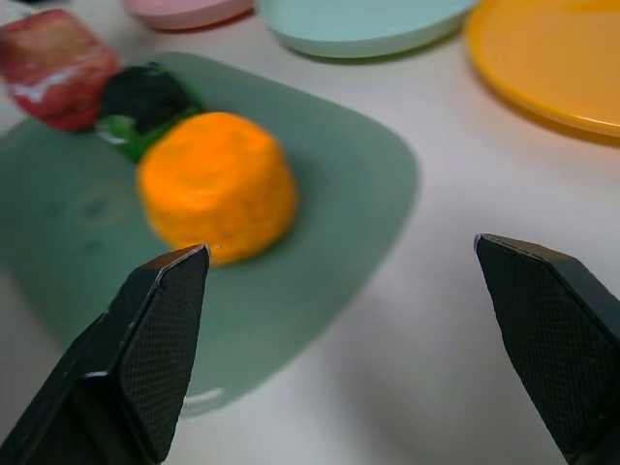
Input: I'm trying to tell which is farther from the camera, the surface at (575, 321) or the surface at (270, 241).
Output: Comparing how far the surface at (575, 321) and the surface at (270, 241) are from the camera, the farther is the surface at (270, 241).
Input: Is the distance from the camera to the surface at (314, 218) smaller than the distance from the camera to the surface at (365, 437)? Return a boolean.
Output: false
Input: How much distance separates the camera from the orange fruit at (218, 185)? Answer in millimetres. Roughly is fine.
Output: In this image, the depth of the orange fruit at (218, 185) is roughly 155 mm.
